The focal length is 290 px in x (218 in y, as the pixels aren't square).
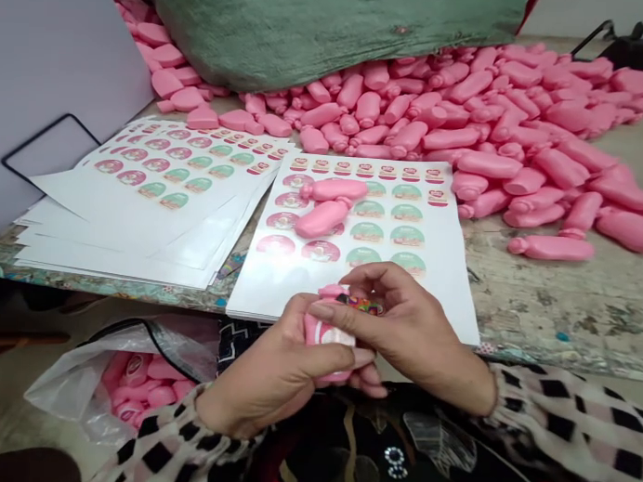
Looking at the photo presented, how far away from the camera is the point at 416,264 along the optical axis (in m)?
0.341

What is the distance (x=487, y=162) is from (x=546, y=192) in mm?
89

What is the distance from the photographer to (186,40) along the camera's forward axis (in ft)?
1.658

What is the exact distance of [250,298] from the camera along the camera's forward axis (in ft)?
1.000

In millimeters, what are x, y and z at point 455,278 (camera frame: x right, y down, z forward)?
(146, 54, 334)

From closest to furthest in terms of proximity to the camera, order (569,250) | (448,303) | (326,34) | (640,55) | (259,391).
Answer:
(259,391) < (448,303) < (569,250) < (326,34) < (640,55)

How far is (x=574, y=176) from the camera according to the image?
0.381 m

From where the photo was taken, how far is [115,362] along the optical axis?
500 mm

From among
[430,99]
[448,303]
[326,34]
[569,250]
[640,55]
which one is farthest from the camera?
[640,55]

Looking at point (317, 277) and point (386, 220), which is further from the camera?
point (386, 220)

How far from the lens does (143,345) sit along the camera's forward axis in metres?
0.383

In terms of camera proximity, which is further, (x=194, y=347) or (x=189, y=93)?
(x=189, y=93)

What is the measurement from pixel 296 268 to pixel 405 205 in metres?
0.186

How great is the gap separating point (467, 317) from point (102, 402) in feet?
1.799

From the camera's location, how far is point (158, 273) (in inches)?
13.36

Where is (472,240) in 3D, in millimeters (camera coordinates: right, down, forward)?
(197, -1, 397)

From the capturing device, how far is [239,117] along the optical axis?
520 millimetres

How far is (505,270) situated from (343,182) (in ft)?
0.812

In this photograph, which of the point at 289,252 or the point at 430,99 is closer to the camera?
the point at 289,252

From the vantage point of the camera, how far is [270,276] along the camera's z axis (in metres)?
0.321

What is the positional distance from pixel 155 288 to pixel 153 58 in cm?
63.6

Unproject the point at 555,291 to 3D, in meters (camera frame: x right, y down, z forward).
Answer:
(0.268, 0.077, 0.359)

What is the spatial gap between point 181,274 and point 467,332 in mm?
316
